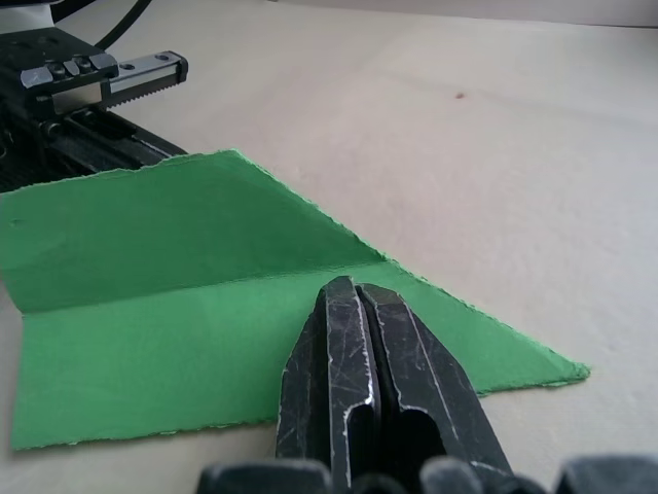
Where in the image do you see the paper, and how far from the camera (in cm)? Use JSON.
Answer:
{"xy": [185, 308], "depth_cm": 12.1}

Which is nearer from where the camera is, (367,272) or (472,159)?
(367,272)

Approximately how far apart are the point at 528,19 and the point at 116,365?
23.0 cm

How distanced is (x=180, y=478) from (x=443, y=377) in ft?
0.21

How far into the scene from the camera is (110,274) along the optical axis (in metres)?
0.12

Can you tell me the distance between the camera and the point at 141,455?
3.75 inches

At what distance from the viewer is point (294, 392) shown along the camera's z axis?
0.06 meters

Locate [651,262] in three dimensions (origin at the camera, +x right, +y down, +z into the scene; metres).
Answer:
(0.081, 0.005, 0.100)

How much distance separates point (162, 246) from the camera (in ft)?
0.41

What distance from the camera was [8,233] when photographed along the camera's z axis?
113mm

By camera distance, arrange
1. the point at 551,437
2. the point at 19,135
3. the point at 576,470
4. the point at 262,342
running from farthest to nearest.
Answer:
1. the point at 19,135
2. the point at 262,342
3. the point at 551,437
4. the point at 576,470

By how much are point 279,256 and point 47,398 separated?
0.235 ft

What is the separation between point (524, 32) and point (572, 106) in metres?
0.07

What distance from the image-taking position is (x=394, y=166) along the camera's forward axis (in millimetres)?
149

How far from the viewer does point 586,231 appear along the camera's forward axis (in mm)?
111

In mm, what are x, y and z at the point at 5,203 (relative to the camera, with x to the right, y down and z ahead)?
(-88, -11, 108)

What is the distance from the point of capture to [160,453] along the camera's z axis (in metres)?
0.09

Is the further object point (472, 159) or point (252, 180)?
point (472, 159)
